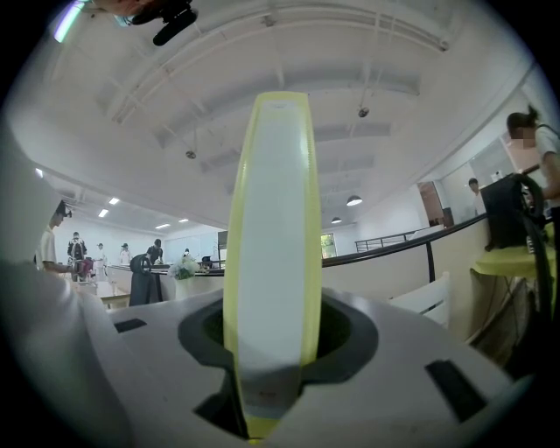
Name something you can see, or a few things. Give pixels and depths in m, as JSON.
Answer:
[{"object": "folder", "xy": [268, 263], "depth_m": 0.057}]

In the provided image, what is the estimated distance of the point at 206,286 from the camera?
2.207ft

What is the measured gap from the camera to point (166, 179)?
8.140 ft

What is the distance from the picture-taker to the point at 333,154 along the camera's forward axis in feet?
11.108

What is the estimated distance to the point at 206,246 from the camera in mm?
5206

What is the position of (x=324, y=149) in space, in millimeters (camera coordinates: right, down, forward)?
(1167, -1929, 3209)

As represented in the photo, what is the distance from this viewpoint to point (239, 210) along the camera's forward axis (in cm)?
6.4

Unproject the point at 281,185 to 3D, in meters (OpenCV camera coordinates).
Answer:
(0.000, -0.018, 0.067)

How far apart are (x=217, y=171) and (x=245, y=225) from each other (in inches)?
165.11

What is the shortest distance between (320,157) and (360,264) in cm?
368.9

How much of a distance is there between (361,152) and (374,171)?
3.126 feet

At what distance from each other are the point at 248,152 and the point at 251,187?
0.97 inches

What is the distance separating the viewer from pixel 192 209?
10.914 ft

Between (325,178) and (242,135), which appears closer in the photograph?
(242,135)

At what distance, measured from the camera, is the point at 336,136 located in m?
2.814

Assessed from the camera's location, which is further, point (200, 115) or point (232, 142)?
point (232, 142)

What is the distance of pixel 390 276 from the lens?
505 mm

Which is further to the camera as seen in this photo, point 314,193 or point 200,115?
point 200,115
